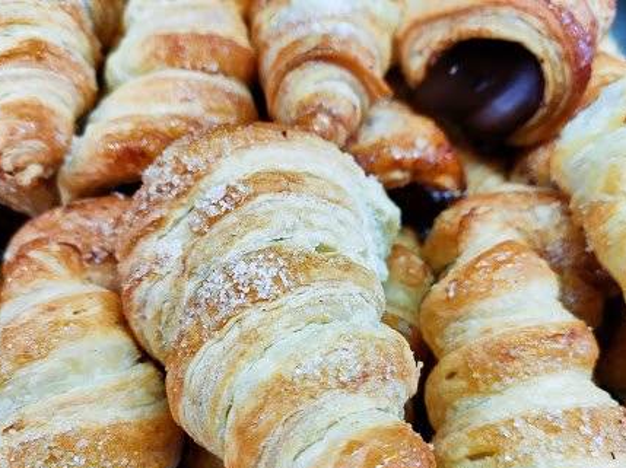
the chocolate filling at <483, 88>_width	1.5 in
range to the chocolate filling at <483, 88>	10.5 in
